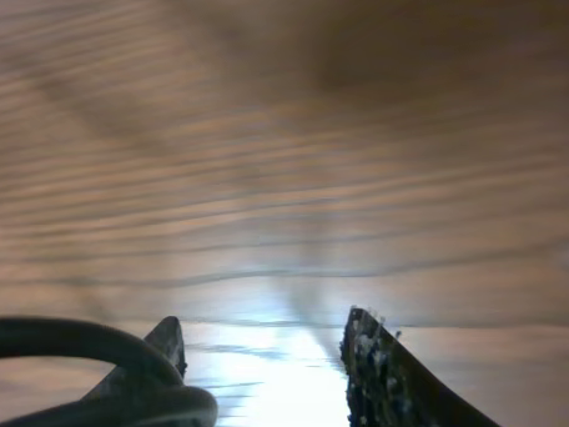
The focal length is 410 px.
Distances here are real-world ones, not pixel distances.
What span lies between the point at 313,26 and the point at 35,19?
5.39 inches

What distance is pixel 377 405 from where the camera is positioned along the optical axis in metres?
0.082

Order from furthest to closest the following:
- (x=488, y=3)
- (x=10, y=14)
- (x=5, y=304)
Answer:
(x=5, y=304) → (x=10, y=14) → (x=488, y=3)

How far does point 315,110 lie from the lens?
17.9 cm

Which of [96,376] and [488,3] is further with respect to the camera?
[96,376]

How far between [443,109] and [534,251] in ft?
0.232

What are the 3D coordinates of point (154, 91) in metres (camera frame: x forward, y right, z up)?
(0.187, -0.062, 0.058)

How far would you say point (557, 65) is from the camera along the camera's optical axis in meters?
0.166

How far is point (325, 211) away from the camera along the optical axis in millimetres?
185

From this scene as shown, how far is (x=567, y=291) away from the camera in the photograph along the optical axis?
0.177 meters

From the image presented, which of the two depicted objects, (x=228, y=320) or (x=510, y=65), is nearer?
(x=510, y=65)

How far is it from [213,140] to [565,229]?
0.506 ft

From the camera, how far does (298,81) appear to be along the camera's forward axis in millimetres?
178

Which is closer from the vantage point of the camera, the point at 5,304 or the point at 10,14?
the point at 10,14

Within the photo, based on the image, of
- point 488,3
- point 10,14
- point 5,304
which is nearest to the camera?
point 488,3

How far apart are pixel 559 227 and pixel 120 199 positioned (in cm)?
19.6

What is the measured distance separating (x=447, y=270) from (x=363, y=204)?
0.151 feet

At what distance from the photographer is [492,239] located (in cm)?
17.8

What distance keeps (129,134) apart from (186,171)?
34 mm

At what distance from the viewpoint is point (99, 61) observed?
188 mm

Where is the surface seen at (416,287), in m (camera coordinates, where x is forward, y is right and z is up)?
(0.184, 0.058, -0.033)

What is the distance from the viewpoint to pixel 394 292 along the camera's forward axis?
186 mm

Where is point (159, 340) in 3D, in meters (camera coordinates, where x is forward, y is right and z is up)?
(0.082, -0.026, -0.026)
